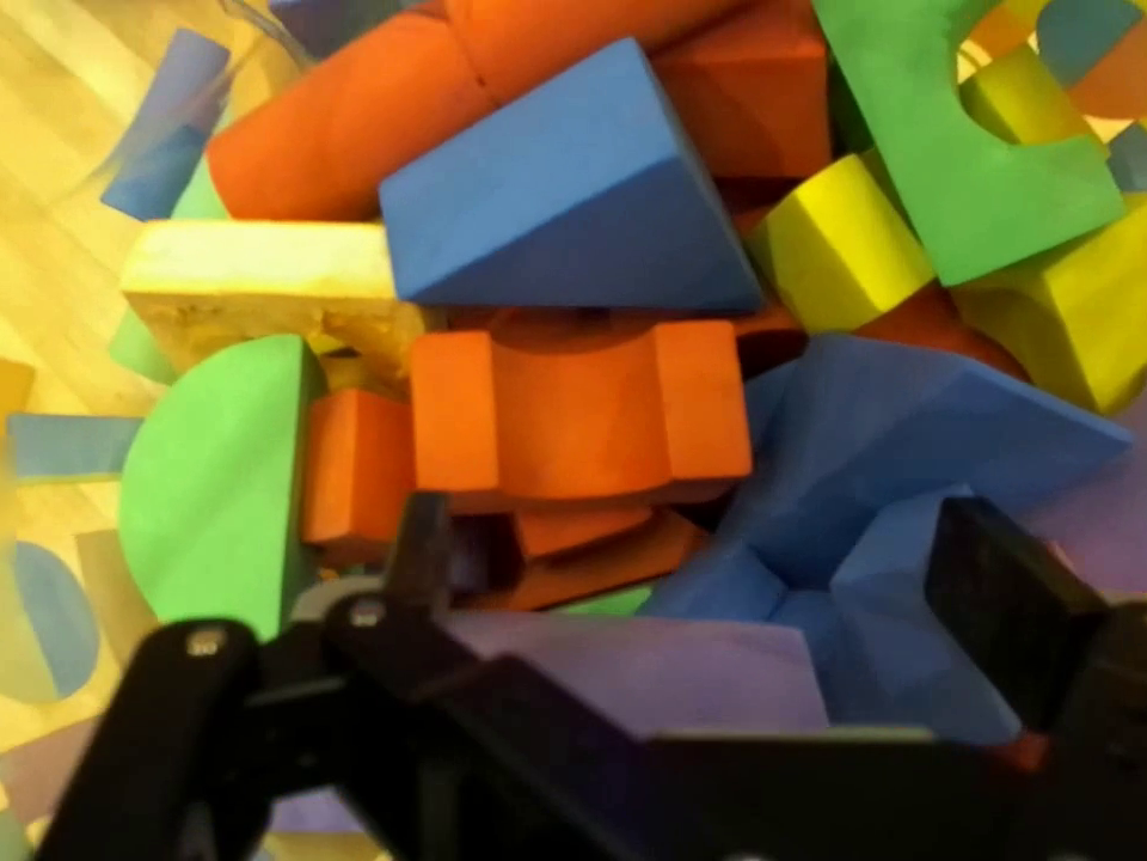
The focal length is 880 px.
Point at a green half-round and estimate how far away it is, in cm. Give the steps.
Pixel: (215, 480)
Edge pixels: (123, 472), (299, 489)
Size in pixels = sqrt((299 - 123)^2 + (489 - 472)^2) = 177 px
Physical size: about 4.3 cm
Distance = focal length * physical size / size in pixels = 880 * 4.3 / 177 = 21.4 cm
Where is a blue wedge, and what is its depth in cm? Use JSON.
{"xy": [565, 191], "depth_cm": 18.7}
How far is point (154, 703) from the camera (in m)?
0.094
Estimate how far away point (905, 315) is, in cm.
22.2
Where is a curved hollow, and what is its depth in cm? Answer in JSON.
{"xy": [578, 411], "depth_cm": 20.8}
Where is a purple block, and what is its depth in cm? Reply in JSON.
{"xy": [649, 671], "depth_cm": 15.6}
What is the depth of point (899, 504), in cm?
18.3
